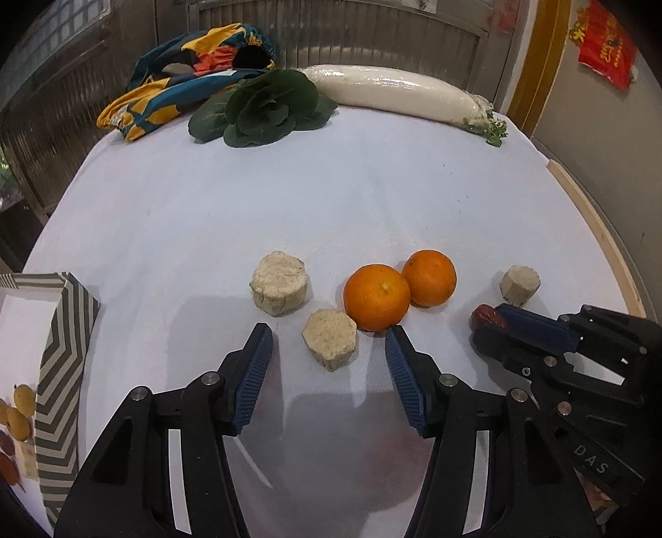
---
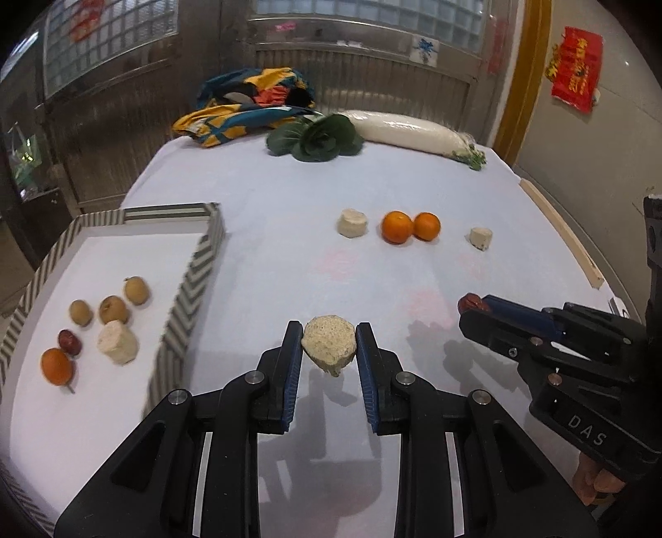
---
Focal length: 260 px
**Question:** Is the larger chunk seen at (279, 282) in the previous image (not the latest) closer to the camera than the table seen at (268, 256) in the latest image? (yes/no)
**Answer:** Yes.

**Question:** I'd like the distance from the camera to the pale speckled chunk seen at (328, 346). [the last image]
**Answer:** 10.8 centimetres.

